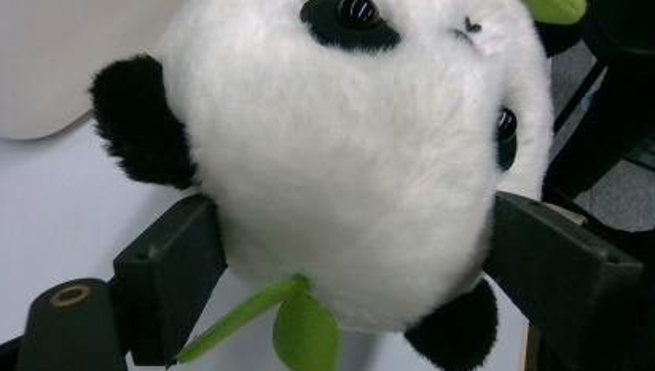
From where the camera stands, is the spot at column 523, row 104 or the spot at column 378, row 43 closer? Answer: spot at column 378, row 43
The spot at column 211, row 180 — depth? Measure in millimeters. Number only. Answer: 80
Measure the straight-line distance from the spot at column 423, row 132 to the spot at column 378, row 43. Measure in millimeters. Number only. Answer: 21
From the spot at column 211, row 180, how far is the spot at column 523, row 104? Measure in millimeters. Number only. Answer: 94
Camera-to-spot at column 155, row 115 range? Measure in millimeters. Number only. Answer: 77
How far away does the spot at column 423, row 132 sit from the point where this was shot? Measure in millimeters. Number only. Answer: 71
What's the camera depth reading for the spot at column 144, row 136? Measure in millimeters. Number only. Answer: 76
